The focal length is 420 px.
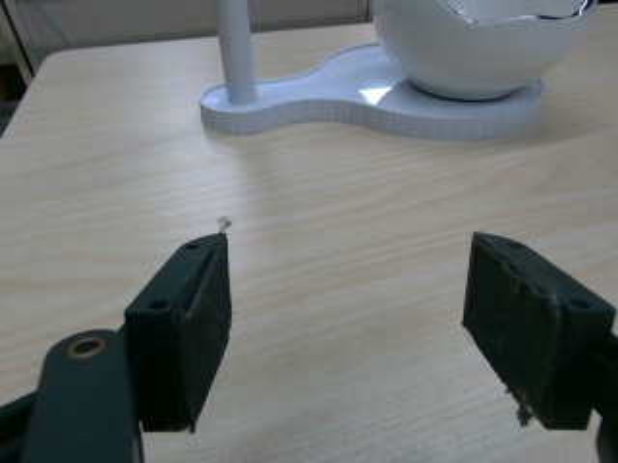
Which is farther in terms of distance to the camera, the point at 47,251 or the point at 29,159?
the point at 29,159

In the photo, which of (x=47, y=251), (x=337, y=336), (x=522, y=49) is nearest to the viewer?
(x=337, y=336)

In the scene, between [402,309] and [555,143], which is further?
[555,143]

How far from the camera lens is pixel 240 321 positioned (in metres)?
0.153

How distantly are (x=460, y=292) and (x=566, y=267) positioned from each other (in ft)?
0.174

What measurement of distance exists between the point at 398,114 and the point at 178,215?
5.92 inches

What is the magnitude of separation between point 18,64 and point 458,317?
1.551m

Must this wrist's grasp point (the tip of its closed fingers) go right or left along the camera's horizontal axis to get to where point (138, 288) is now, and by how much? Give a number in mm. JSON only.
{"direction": "left", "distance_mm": 79}

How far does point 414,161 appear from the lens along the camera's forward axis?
247 millimetres

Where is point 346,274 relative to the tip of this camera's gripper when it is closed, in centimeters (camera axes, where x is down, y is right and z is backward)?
(1.0, 0.4, -5.9)

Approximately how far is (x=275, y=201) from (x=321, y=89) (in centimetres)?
12.1

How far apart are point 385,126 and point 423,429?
0.639 ft

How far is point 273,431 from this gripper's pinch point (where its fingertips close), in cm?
5.6

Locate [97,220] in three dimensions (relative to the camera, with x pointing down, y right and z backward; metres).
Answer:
(-0.005, -0.099, -0.198)

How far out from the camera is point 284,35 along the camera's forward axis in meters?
0.459

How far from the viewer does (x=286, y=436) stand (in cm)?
12.1

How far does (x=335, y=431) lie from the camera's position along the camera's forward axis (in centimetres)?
12.2

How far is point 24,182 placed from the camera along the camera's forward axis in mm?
224

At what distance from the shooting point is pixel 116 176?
229 millimetres

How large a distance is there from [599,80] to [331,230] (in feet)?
1.097

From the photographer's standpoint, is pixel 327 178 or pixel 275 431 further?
pixel 327 178

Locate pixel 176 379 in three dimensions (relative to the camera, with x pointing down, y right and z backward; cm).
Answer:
(2.5, -2.2, -7.0)

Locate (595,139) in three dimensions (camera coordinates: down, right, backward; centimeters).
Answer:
(-6.1, 19.2, -27.5)

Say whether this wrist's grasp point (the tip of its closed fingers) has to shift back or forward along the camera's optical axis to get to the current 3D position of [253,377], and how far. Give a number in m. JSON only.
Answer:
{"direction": "forward", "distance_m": 0.022}

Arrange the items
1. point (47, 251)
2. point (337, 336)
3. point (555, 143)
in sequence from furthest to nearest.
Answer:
point (555, 143) → point (47, 251) → point (337, 336)

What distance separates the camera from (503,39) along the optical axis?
0.224 m

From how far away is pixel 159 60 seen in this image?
0.388 metres
